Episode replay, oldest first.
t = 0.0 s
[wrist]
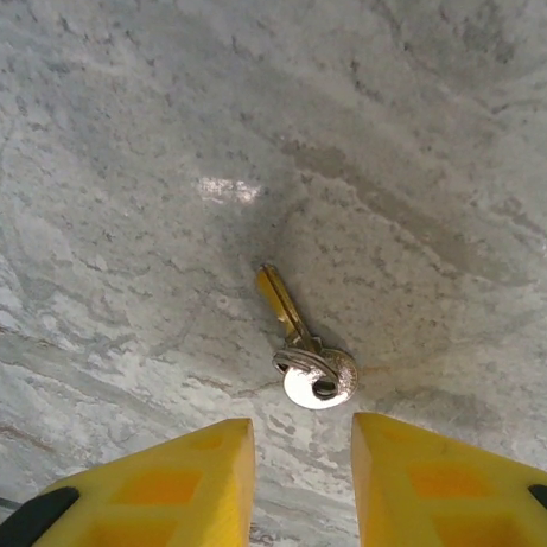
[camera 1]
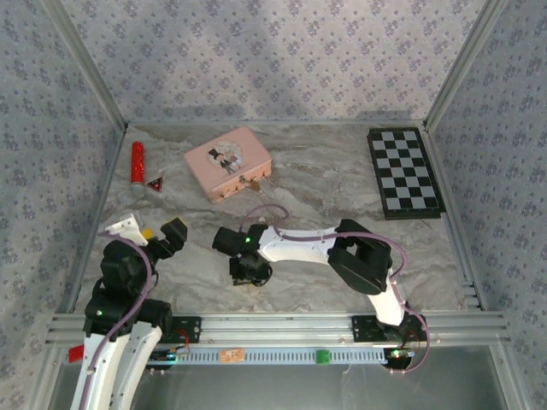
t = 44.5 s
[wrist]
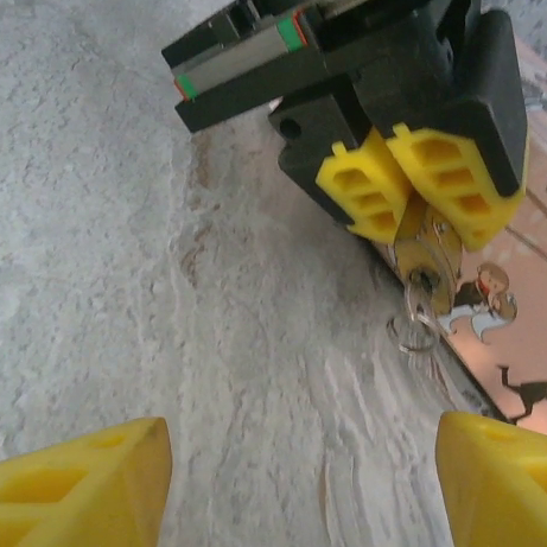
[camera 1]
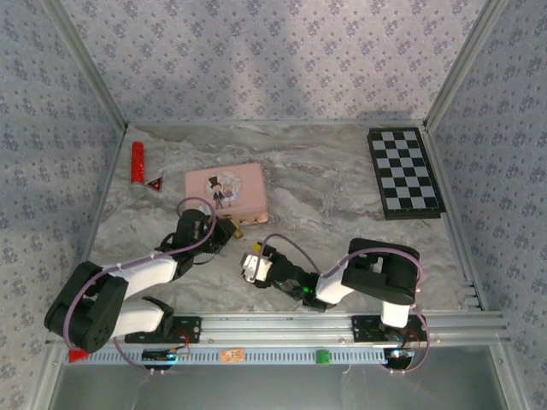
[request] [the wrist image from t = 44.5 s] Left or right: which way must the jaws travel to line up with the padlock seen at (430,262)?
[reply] right
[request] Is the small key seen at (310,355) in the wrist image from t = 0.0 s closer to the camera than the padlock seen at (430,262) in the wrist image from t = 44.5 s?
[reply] yes
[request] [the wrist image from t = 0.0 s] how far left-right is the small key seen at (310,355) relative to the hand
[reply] 0.1 centimeters right
